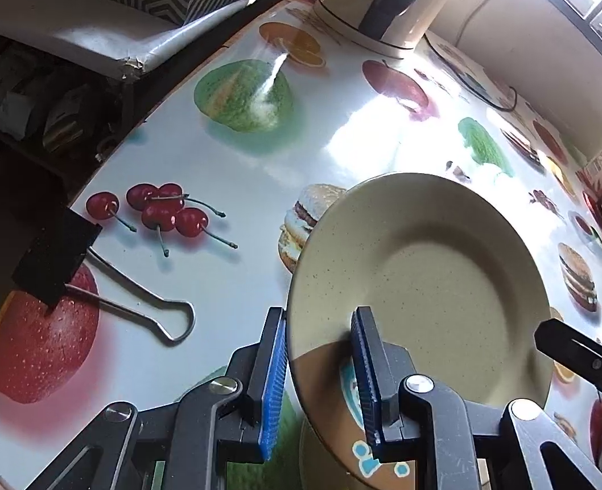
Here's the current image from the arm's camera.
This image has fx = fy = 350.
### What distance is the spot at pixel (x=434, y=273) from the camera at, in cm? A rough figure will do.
15

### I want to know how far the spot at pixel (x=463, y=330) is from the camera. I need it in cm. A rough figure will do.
14

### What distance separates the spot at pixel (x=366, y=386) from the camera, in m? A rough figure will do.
0.08

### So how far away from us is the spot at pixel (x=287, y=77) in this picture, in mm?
271

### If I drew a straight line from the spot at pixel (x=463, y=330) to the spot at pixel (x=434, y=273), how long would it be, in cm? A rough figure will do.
3

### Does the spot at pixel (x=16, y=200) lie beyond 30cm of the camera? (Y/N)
Y

